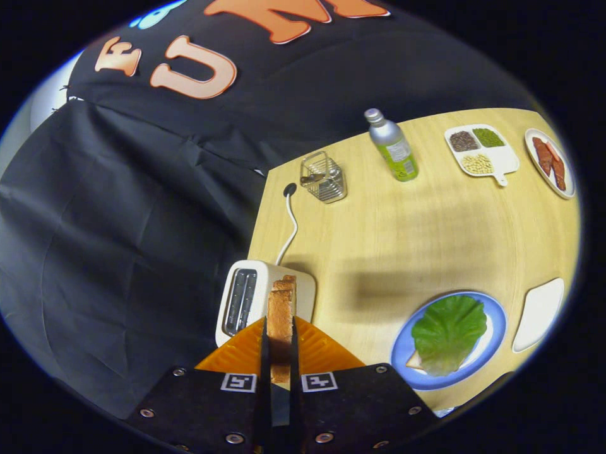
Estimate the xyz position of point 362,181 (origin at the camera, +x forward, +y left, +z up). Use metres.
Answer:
(0.494, -0.149, 0.129)

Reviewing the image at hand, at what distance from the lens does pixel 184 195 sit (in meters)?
0.846

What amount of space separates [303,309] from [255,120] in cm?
80.1

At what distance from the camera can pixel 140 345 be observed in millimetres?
457

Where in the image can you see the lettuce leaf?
[449,331]

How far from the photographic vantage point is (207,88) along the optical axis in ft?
1.649

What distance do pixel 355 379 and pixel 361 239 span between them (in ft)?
1.274

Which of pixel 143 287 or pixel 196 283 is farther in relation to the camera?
pixel 196 283

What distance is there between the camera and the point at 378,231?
41.3 centimetres

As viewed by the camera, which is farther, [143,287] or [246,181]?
[246,181]

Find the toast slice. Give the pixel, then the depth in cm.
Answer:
(281, 315), 11.9 cm

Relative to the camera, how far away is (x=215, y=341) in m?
0.712

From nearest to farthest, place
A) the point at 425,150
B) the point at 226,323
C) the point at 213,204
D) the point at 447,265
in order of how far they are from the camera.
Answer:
the point at 447,265, the point at 226,323, the point at 425,150, the point at 213,204

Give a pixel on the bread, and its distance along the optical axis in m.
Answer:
(415,361), 0.228 m

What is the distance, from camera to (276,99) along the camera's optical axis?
58.3 centimetres

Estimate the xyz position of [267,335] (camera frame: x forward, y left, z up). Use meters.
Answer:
(0.110, 0.020, -0.077)

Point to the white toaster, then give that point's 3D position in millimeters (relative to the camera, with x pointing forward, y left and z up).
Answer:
(249, 300), at (329, 90, -146)

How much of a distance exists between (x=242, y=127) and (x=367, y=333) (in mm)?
958

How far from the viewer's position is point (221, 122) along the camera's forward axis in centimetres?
75.9

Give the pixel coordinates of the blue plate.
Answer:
[495,328]

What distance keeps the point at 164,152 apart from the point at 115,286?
711mm

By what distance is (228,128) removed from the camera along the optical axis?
809 mm
